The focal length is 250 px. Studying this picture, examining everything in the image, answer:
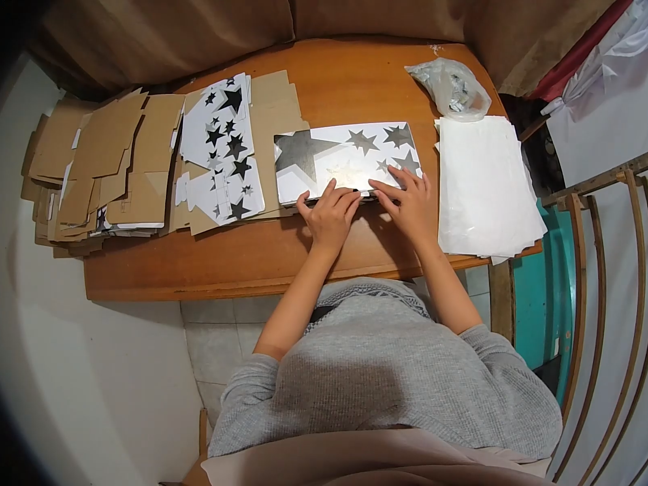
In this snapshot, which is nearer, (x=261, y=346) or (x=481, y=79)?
(x=261, y=346)

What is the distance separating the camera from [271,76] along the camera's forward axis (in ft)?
1.989

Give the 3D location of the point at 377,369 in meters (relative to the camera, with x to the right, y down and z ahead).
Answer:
(0.048, 0.122, 0.214)

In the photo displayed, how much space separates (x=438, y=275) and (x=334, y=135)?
12.88 inches

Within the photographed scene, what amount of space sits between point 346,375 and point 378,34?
92.2 cm

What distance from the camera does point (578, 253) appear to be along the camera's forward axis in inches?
16.76

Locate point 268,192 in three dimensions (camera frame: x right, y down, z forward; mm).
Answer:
(-126, -112, 543)

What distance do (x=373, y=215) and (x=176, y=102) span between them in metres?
0.670

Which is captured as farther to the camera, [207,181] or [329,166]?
[207,181]

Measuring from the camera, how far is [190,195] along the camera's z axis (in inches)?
21.77

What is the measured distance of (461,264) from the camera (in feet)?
1.737

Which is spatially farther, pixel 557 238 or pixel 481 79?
pixel 557 238

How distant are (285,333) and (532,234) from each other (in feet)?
2.086

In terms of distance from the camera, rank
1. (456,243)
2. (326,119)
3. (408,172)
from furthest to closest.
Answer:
(326,119) > (456,243) > (408,172)

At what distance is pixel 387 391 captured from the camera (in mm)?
192

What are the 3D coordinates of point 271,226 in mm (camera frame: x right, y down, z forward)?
(-120, -36, 559)

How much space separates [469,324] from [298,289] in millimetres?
289

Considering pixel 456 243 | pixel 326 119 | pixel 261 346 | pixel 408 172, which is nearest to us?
pixel 261 346

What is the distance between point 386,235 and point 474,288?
3.159ft

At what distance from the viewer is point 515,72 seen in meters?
0.554

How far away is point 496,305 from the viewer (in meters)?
0.980

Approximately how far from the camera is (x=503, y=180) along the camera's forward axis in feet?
1.677

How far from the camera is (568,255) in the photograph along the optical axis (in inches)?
24.11
